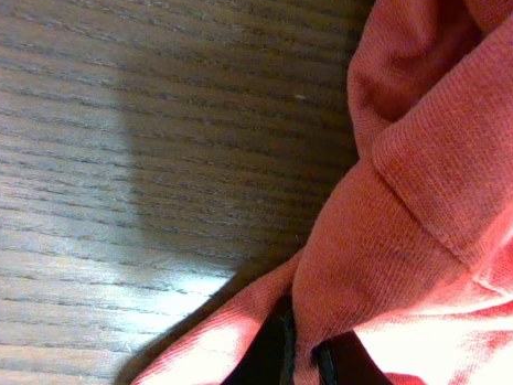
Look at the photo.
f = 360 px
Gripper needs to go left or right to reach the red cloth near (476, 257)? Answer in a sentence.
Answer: To center on the red cloth, the arm must translate right.
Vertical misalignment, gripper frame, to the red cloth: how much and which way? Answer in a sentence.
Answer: The up/down offset of the red cloth from the tool axis, in the gripper frame, is 2.0cm up.
